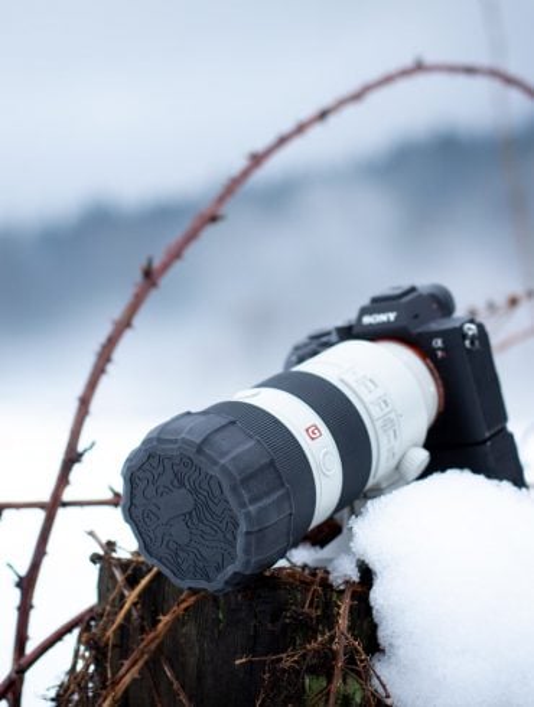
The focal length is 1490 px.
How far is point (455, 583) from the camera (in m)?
0.81
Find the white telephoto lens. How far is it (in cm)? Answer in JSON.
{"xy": [384, 403], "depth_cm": 90.4}
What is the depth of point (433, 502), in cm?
87.0
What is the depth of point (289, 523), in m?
0.78
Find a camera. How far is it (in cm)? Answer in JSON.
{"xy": [319, 440], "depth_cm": 82.9}
